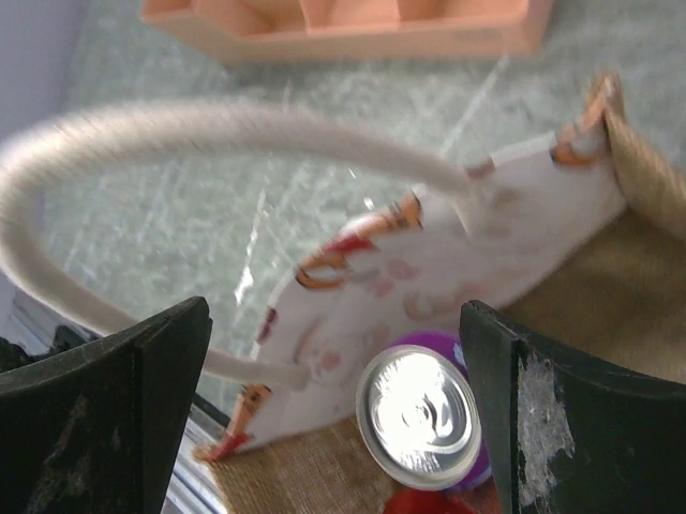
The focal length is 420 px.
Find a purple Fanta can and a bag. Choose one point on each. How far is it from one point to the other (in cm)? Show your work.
Purple Fanta can: pixel (418, 417), depth ≈ 16.5 cm
Bag: pixel (530, 230), depth ≈ 16.8 cm
Difference across the image ≈ 8.6 cm
Depth difference = 16.8 - 16.5 = 0.3 cm
Straight-line distance = √(difference across the image² + depth difference²) = √(8.6² + 0.3²) = 8.6 cm
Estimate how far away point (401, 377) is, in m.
0.172
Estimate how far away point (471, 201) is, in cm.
13.0
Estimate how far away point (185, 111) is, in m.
0.079
